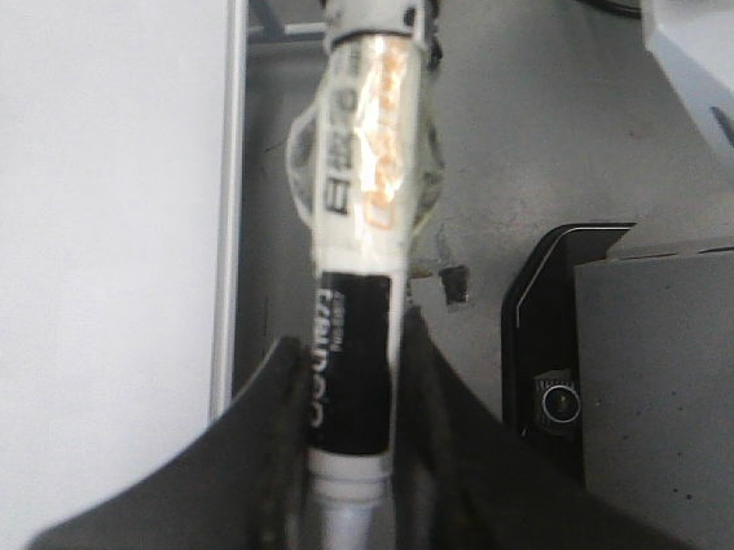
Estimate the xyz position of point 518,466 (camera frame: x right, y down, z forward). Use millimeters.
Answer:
(19, 23, 80)

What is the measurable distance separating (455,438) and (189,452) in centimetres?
3.4

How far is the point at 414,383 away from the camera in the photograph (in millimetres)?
102

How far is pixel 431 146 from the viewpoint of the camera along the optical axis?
0.112 meters

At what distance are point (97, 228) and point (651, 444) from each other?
560 millimetres

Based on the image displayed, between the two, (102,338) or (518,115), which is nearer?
(102,338)

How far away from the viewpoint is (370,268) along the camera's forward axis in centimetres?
10.5

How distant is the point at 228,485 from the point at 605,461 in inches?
29.91

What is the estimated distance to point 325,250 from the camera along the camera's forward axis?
10.7 centimetres

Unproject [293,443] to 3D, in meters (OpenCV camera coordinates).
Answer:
(-0.011, 0.024, 0.094)

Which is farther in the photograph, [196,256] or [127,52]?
[196,256]

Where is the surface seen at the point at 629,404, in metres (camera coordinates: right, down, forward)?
(0.280, 0.137, 0.700)

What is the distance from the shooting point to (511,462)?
3.19 inches

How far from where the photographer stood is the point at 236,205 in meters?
0.456

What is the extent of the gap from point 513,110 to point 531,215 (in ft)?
0.596

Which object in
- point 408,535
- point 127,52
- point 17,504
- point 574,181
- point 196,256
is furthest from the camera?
point 574,181

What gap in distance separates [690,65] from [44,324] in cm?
37.1

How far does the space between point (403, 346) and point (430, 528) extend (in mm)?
35

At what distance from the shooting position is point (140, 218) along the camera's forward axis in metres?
0.393

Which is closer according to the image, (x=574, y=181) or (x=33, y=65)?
(x=33, y=65)

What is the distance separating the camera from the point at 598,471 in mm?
763

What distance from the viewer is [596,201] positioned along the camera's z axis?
101.9 cm

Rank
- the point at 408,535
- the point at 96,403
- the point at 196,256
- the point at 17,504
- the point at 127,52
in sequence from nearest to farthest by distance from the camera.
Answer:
the point at 408,535 < the point at 17,504 < the point at 96,403 < the point at 127,52 < the point at 196,256
